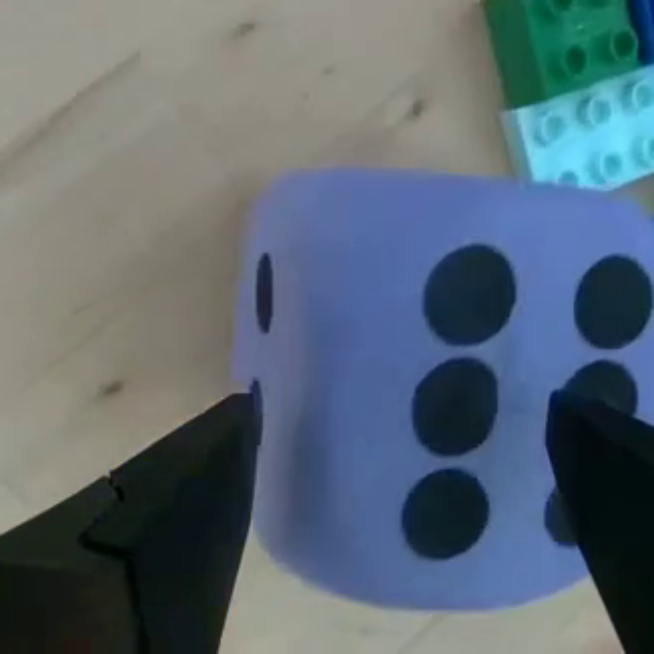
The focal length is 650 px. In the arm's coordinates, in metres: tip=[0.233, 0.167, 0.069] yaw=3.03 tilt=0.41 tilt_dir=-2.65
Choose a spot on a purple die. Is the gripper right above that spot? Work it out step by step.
Purple die: pixel (464, 404)
Where the gripper would land: (398, 412)
Gap right in the picture: about 0.007 m
Gap up in the picture: about 0.003 m
Picture right, in the arm's axes = (cos(yaw), sin(yaw)) = (cos(3.03), sin(3.03)) = (-0.994, 0.111)
Picture up, in the arm's axes = (-sin(yaw), cos(yaw)) = (-0.111, -0.994)
Move = gap right * picture right + gap up * picture up = 0.007 * (-0.994, 0.111) + 0.003 * (-0.111, -0.994) = (-0.007, -0.002) m
Goal = tip + move = (0.233, 0.167) + (-0.007, -0.002) = (0.226, 0.165) m
Length of the move = sqrt((-0.007)^2 + (-0.002)^2) = 0.007 m
Lined up (within 0.02 m)? 0.007 < 0.02, so yes
